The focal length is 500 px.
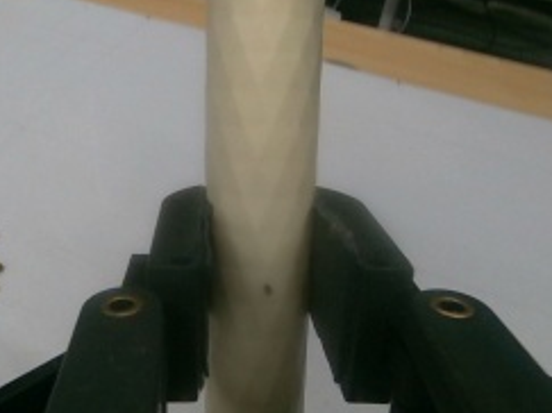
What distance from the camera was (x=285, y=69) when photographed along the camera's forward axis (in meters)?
0.089

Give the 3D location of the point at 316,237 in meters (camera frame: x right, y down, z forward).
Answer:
(0.007, 0.006, 0.095)

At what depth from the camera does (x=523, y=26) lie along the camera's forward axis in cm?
181.3

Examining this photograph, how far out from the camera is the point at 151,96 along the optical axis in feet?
1.052

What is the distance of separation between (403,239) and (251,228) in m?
0.182

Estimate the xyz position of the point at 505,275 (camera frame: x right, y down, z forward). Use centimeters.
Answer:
(10.9, 3.4, 25.2)

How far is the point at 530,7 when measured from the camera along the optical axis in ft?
5.791

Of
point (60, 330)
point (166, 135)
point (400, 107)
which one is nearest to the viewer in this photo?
point (60, 330)

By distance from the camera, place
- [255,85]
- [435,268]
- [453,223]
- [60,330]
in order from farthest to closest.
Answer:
[453,223], [435,268], [60,330], [255,85]

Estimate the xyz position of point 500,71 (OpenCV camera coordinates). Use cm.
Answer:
(16.9, -10.3, 40.0)

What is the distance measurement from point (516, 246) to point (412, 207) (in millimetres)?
53

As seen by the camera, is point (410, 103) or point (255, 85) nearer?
point (255, 85)

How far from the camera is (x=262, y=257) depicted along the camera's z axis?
92mm

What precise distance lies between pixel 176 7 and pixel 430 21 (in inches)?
61.69

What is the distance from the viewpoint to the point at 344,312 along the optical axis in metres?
0.080

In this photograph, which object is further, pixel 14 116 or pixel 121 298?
pixel 14 116

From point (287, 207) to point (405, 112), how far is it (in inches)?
10.16

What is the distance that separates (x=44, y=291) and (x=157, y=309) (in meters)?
0.175

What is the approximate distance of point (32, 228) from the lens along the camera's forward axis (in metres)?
0.241

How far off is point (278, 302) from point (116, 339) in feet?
0.123

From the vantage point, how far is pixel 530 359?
6.5cm

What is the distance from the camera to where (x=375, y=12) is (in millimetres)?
1685

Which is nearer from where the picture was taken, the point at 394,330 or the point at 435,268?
the point at 394,330
